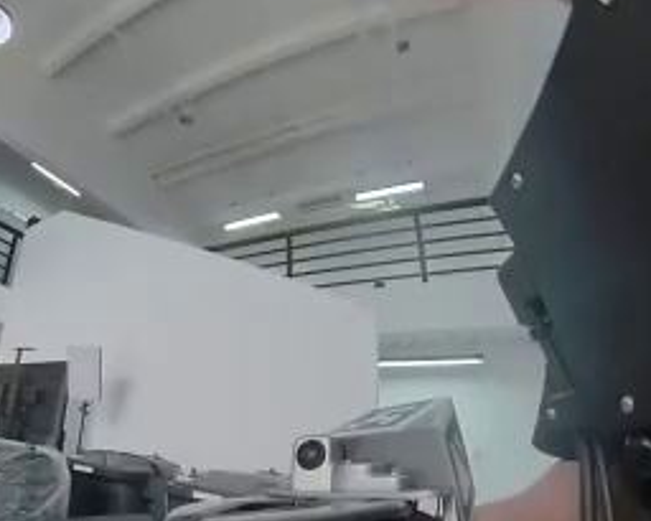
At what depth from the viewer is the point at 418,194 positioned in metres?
8.959

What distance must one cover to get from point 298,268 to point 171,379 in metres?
3.047

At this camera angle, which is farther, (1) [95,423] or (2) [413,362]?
(2) [413,362]

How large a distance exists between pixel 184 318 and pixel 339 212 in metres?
6.204

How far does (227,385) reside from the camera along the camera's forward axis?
2.947 m

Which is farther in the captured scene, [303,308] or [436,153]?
[436,153]

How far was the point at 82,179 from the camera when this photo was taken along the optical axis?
6304mm

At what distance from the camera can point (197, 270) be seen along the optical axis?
3539 mm

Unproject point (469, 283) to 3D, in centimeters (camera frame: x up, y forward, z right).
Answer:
(-22.6, 487.6, 169.2)

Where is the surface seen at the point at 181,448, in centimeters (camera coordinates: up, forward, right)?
(-154.4, 275.5, -108.9)

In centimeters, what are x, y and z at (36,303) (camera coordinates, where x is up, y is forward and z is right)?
(-41.6, 400.6, -365.4)

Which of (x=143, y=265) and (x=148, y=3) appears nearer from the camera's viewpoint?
(x=143, y=265)

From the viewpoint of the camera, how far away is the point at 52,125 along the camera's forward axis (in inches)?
226.49

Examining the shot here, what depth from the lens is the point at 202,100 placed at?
267.45 inches

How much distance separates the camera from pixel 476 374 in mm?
5467

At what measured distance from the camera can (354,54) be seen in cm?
632.3

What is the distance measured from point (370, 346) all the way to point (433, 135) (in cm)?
594.2

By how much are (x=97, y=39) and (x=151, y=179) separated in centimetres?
355.4

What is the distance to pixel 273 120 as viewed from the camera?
7.454 metres

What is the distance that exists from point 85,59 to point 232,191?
432.4cm

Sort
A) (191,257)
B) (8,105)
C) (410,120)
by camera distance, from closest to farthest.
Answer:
(191,257) < (8,105) < (410,120)

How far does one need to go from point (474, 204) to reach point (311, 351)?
3.556 meters

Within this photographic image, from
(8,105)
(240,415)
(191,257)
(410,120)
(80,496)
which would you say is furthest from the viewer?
(410,120)
